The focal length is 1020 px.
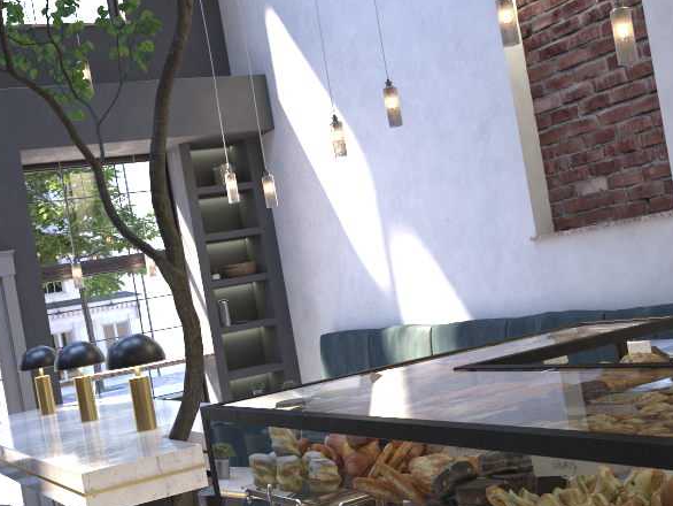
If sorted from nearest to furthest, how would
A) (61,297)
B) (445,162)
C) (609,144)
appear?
1. (609,144)
2. (445,162)
3. (61,297)

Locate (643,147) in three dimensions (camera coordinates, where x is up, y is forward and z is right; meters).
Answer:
(0.57, 5.56, 1.68)

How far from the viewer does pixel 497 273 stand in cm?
661

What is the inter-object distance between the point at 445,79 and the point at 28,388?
13.1 ft

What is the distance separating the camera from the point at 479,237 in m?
6.74

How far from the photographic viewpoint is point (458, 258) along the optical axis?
275 inches

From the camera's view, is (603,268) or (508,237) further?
(508,237)

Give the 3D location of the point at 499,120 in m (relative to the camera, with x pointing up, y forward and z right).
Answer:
(0.83, 6.40, 1.02)

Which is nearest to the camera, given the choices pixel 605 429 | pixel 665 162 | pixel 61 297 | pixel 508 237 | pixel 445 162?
pixel 605 429

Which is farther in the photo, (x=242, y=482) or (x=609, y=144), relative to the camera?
(x=609, y=144)

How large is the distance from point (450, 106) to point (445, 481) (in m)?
5.50

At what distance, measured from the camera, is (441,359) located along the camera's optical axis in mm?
2628

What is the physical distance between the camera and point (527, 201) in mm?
6254

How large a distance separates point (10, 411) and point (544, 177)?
14.7 ft

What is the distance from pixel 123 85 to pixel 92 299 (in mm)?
1907

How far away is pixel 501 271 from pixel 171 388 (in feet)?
12.9

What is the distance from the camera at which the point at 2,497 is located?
783 cm

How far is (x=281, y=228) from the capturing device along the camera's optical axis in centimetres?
939

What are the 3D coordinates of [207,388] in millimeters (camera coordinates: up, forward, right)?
(-1246, 9390, -1191)

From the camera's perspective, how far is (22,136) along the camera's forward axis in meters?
8.19

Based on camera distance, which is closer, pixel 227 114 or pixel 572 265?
pixel 572 265

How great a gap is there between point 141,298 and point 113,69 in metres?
2.10

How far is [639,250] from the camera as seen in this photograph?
18.0 feet
